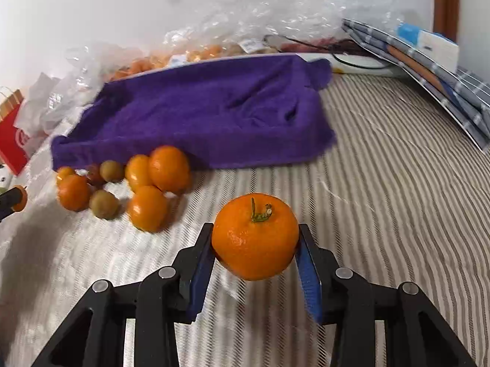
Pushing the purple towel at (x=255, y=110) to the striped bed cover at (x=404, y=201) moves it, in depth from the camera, closer
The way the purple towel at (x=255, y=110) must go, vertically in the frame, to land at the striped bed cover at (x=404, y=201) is down.
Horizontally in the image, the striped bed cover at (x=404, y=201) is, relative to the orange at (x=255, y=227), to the right.
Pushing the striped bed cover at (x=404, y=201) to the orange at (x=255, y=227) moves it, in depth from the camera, closer
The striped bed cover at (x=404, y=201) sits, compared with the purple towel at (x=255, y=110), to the right in the photo.
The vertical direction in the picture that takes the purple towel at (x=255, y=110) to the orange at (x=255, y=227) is down.
